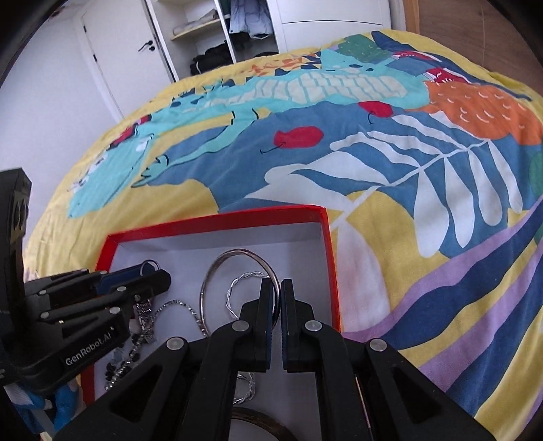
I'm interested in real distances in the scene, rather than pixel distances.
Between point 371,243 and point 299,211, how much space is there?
5.5 cm

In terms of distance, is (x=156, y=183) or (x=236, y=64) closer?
(x=156, y=183)

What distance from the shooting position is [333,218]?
15.0cm

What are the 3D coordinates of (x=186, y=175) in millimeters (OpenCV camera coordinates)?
(-111, -70, 236)

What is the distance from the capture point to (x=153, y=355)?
0.056 m

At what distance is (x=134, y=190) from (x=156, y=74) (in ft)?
5.845

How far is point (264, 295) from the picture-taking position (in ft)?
0.337

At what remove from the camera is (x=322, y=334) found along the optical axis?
7.1 cm

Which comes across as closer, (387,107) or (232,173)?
(232,173)

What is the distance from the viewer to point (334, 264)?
10.3 centimetres

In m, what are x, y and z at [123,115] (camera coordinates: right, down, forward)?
(-1.653, -1.253, 1.553)

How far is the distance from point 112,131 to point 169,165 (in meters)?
0.845

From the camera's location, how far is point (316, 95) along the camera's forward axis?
304 mm

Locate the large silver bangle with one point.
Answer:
[215,266]

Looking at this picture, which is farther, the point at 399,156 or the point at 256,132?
the point at 256,132

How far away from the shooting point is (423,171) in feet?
0.540

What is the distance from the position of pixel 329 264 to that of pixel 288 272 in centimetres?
4.1

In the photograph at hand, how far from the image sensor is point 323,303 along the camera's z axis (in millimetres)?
125
